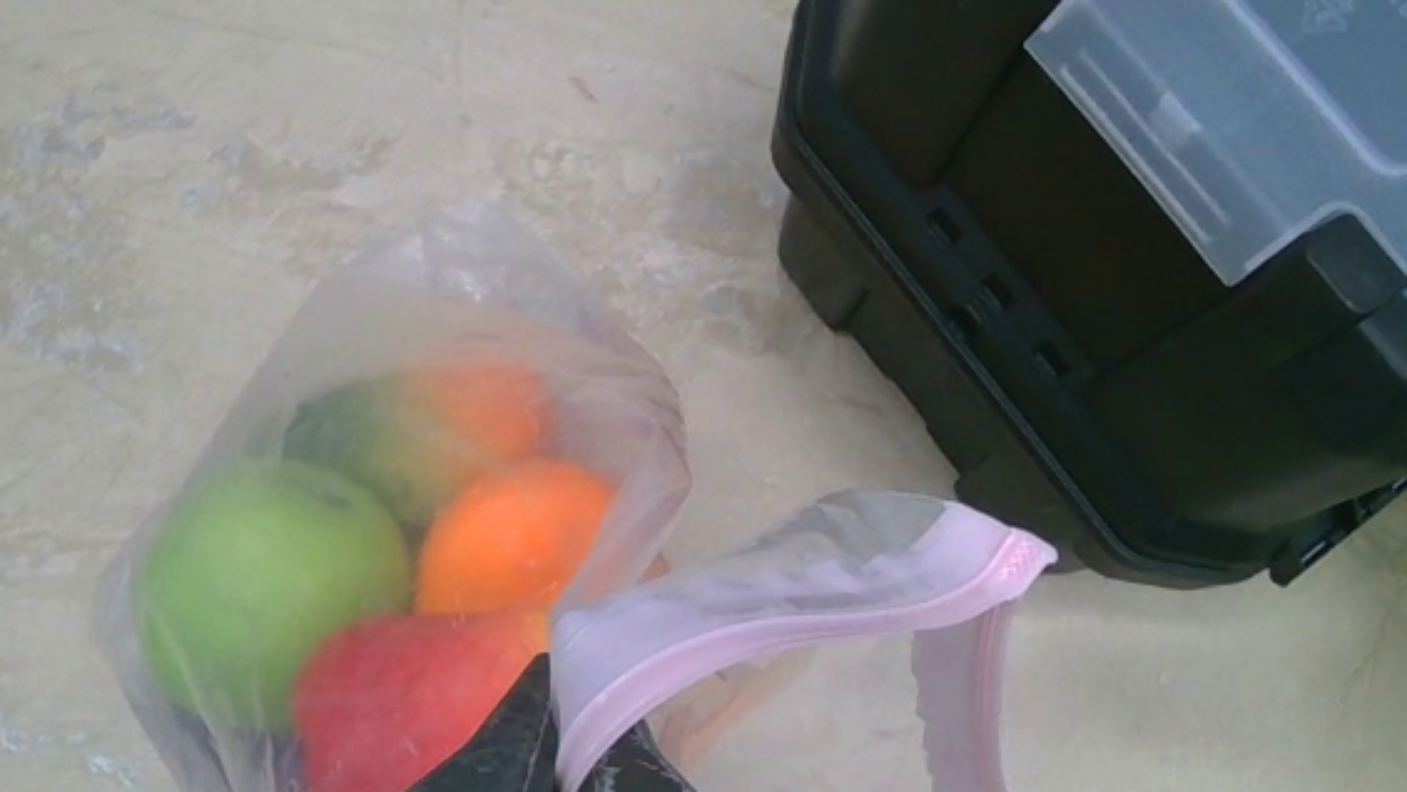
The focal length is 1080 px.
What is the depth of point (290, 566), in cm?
29.7
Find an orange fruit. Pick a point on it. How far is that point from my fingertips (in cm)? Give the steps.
Where the fingertips would meet: pixel (580, 679), depth: about 14.8 cm
Orange fruit: pixel (506, 546), depth: about 31.4 cm
Forward = object depth - fingertip depth = 31.4 - 14.8 = 16.6 cm
Right of the fingertips: about -3.0 cm
Down from the fingertips: about -1.1 cm
Total distance = sqrt(forward^2 + right^2 + down^2) = sqrt(16.6^2 + (-3.0)^2 + (-1.1)^2) = 16.9 cm
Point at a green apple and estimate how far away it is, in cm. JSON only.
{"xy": [280, 564], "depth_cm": 29.7}
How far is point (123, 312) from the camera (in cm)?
41.7
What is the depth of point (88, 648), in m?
0.389
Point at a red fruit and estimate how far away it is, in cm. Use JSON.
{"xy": [404, 683], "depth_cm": 26.1}
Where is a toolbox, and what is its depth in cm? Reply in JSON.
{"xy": [1223, 153], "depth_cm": 22.1}
